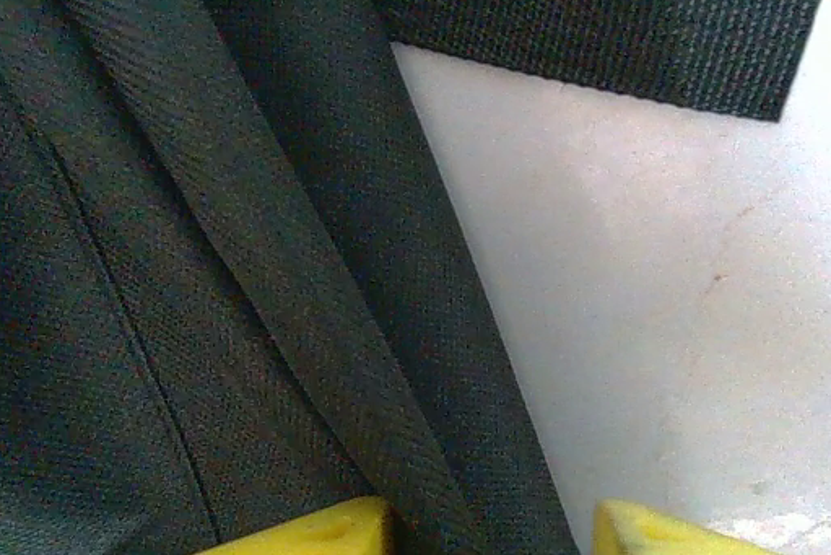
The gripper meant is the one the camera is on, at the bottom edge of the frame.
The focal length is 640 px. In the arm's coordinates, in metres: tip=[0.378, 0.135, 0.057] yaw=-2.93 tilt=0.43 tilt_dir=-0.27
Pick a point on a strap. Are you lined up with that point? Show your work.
Strap: at (667, 8)
Where the gripper would land: (498, 530)
Error right in the picture ≈ 0.014 m
Error up in the picture ≈ 0.076 m
Picture right, in the arm's axes = (cos(yaw), sin(yaw)) = (cos(-2.93), sin(-2.93)) = (-0.978, -0.210)
Picture up, in the arm's axes = (-sin(yaw), cos(yaw)) = (0.210, -0.978)
Move = error right × picture right + error up × picture up = 0.014 × (-0.978, -0.210) + 0.076 × (0.210, -0.978) = (0.002, -0.077) m
Goal = tip + move = (0.378, 0.135) + (0.002, -0.077) = (0.380, 0.058) m
Distance to move = √(0.002² + (-0.077)²) = 0.077 m
Lined up (within 0.02 m)? 0.077 ≥ 0.02, so no
